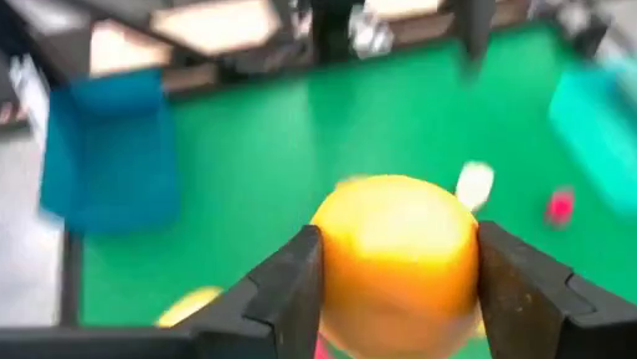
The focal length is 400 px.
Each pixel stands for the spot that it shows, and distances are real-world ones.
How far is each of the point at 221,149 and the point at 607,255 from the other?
47.6 centimetres

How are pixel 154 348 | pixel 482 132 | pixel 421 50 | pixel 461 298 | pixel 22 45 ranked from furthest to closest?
pixel 421 50 → pixel 482 132 → pixel 22 45 → pixel 461 298 → pixel 154 348

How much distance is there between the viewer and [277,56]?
0.584m

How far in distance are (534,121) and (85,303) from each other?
58.6 cm

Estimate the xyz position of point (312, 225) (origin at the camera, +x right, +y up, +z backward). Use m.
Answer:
(-0.001, -0.012, -0.104)

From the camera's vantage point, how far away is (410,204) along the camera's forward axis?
97mm

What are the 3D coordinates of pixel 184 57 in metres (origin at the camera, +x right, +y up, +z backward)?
(-0.194, 0.177, -0.598)

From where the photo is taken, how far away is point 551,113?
0.532 m

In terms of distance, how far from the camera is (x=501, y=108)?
21.46 inches

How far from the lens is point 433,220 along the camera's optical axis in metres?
0.093

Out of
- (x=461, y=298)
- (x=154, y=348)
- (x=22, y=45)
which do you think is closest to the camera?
(x=154, y=348)

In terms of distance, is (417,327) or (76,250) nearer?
(417,327)

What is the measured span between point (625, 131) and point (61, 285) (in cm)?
71.4

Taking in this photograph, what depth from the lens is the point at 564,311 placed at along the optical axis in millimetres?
59

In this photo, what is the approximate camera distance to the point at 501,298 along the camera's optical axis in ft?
0.260

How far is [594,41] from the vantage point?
0.583m

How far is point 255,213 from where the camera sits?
18.88 inches

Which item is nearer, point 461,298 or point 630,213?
point 461,298

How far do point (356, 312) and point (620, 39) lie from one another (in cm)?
74.0

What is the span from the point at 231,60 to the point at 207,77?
1.65 inches

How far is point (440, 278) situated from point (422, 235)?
0.40 inches

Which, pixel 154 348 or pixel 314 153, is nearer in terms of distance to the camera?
pixel 154 348

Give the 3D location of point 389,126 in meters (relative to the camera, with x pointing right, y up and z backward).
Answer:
(0.096, 0.072, -0.537)
